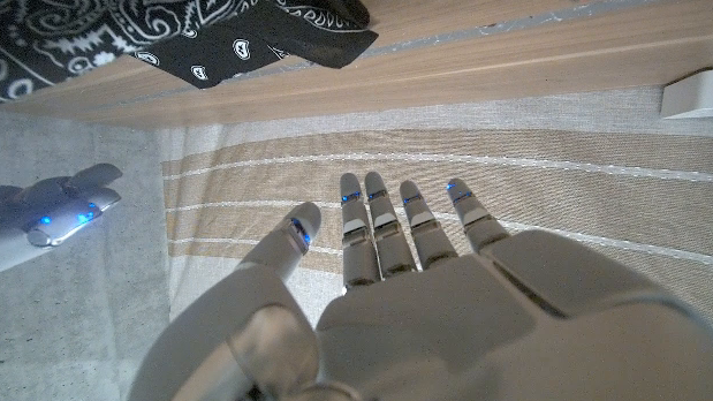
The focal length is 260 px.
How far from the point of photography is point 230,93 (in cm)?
45.4

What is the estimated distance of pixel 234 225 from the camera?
787mm

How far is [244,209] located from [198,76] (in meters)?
0.516

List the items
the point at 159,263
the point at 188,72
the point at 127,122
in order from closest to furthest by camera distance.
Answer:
the point at 188,72 < the point at 127,122 < the point at 159,263

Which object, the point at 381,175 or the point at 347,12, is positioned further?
the point at 381,175

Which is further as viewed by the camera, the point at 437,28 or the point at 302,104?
the point at 302,104

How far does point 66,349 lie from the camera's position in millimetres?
728

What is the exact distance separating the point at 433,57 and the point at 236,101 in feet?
1.265

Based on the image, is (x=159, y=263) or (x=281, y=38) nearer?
(x=281, y=38)

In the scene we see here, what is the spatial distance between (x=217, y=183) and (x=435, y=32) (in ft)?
2.519

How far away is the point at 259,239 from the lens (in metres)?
0.746

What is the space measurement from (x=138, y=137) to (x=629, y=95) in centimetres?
125.6

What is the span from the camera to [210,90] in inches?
17.28

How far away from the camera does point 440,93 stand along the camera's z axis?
1.452 feet

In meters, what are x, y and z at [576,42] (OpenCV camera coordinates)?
(0.222, -0.147, 0.269)

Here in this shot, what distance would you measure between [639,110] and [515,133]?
16.2cm

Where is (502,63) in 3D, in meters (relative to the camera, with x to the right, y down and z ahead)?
(0.178, -0.153, 0.322)

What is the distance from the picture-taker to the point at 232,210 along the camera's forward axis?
786mm

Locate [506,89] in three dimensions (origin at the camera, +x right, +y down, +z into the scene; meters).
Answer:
(0.239, -0.163, 0.421)

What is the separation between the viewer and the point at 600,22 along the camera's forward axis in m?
0.233

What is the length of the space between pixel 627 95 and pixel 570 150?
0.098 metres

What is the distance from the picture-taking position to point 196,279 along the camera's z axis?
890 mm

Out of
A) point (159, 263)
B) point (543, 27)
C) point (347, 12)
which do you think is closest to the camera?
point (347, 12)
